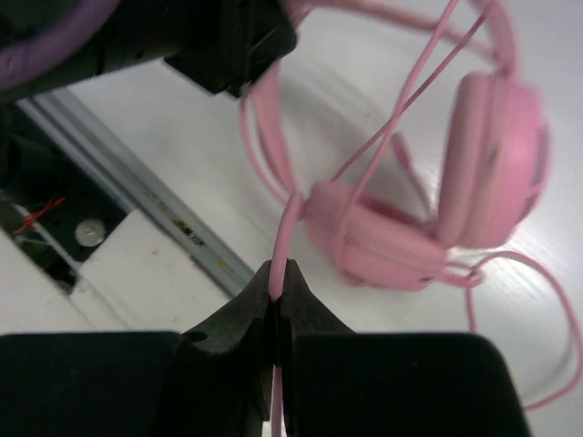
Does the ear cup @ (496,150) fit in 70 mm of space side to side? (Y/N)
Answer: Y.
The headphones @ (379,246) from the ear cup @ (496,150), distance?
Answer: 81 mm.
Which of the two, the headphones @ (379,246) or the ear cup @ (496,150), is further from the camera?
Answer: The headphones.
